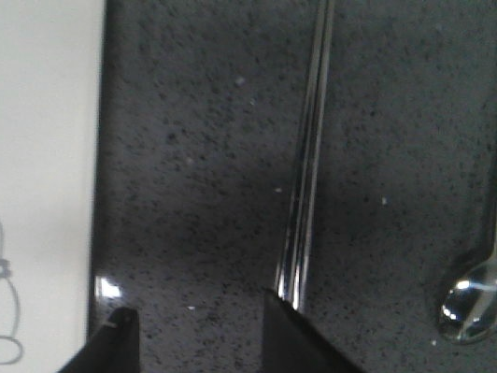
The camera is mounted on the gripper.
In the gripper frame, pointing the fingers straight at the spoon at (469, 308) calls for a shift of 13 centimetres to the right and 6 centimetres down.
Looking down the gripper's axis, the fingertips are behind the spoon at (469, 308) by 10 centimetres.
